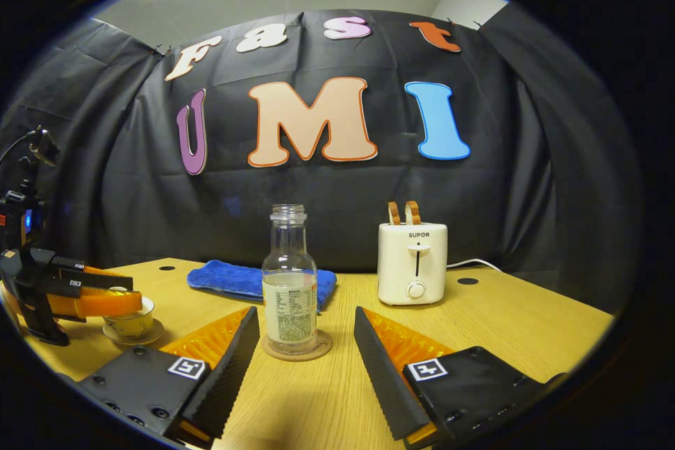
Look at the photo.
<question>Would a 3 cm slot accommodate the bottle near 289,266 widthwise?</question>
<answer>no</answer>
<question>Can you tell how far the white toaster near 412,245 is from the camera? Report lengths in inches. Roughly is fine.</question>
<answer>13 in</answer>
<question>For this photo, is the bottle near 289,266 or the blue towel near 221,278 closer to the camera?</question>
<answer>the bottle</answer>
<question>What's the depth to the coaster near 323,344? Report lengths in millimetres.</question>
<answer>242 mm</answer>
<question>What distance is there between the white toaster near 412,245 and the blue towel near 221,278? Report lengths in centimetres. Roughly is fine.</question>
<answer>39 cm</answer>
